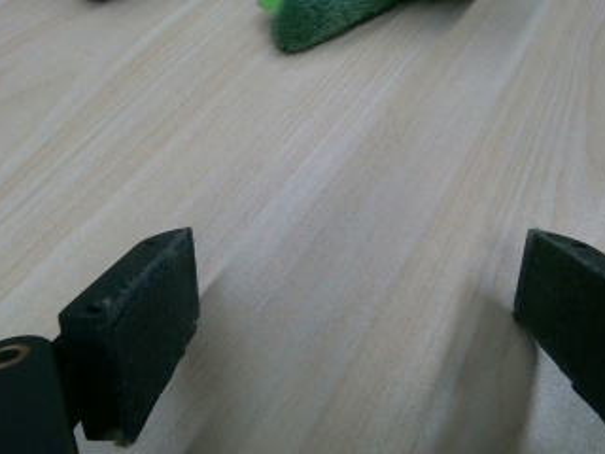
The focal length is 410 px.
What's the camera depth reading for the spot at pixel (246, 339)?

approximately 10cm

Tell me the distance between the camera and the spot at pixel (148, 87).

approximately 14cm

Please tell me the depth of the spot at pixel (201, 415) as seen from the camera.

approximately 9cm

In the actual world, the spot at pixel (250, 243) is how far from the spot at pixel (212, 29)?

approximately 9cm

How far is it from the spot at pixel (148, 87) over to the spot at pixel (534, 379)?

approximately 15cm

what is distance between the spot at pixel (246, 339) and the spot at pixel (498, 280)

approximately 7cm

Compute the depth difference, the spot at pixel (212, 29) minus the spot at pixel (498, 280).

approximately 5cm

